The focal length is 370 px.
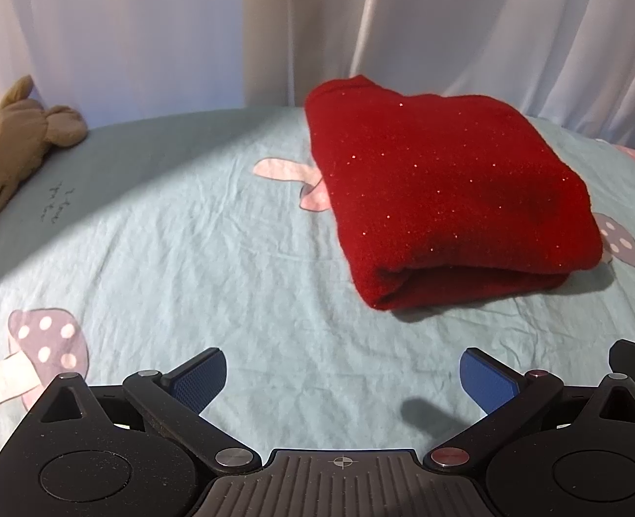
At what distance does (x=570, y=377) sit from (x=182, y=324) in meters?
0.314

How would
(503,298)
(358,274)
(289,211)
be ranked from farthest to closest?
(289,211), (503,298), (358,274)

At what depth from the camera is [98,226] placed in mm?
348

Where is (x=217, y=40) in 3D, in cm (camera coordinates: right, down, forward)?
(-14.0, -29.5, 42.4)

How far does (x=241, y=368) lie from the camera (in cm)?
25.1

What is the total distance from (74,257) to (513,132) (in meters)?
0.452

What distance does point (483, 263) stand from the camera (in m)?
0.240

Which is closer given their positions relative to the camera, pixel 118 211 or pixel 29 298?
pixel 29 298

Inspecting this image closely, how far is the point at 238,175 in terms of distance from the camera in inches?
15.43

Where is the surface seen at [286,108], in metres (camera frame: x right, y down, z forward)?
(-0.045, -0.211, 0.486)

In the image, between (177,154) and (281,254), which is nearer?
(281,254)

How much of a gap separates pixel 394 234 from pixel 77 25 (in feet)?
1.747

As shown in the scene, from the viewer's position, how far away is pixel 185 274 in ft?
1.002

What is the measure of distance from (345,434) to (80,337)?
232mm

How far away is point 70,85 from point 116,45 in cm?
11.9

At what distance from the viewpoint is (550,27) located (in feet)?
1.266

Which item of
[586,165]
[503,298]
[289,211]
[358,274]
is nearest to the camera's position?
[358,274]

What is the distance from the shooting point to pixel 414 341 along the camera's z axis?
0.262m

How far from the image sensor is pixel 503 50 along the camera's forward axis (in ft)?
1.440

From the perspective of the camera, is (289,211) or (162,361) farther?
(289,211)

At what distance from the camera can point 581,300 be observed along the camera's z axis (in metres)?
0.278

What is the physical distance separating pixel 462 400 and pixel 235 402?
159 millimetres

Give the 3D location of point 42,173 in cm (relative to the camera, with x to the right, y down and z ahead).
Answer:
(-40.8, -12.5, 41.7)
